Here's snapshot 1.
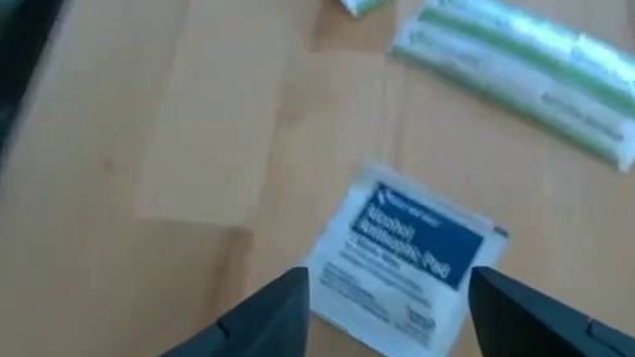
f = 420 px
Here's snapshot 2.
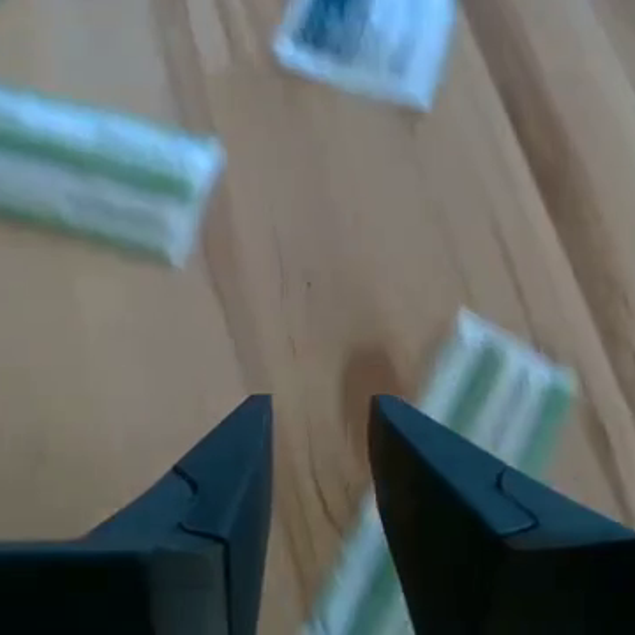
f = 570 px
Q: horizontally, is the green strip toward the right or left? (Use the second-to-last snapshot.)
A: right
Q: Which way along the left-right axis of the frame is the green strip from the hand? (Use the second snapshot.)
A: left
